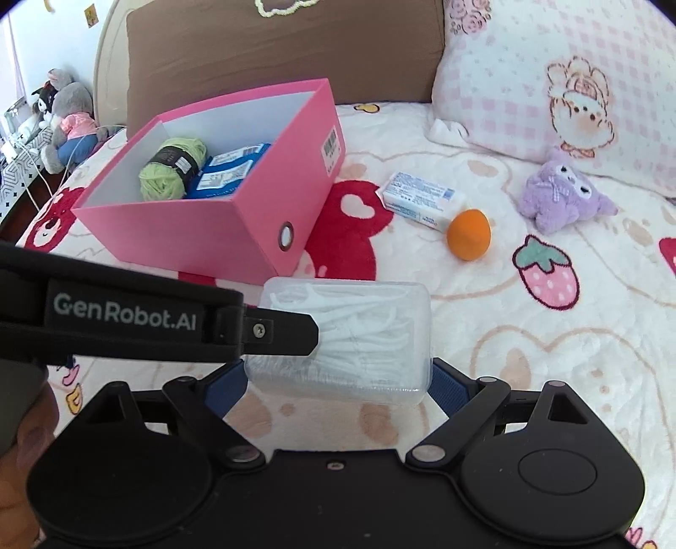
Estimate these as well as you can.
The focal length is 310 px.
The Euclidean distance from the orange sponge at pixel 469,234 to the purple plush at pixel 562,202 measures 113 mm.
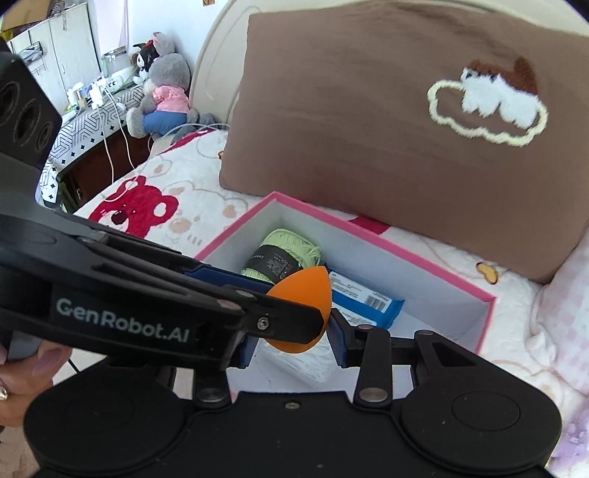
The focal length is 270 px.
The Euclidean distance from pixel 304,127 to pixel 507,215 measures 308 mm.
